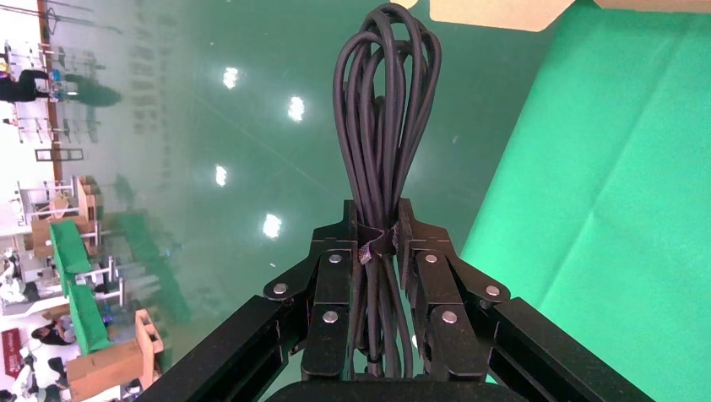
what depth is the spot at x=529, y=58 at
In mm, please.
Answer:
411 millimetres
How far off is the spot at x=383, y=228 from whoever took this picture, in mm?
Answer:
159 millimetres
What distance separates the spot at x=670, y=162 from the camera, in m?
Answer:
0.351 metres
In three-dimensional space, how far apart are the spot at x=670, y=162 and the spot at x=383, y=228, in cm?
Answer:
35.3 centimetres
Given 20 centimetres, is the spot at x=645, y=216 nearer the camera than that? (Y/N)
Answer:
N
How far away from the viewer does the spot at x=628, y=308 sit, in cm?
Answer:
39.3 centimetres
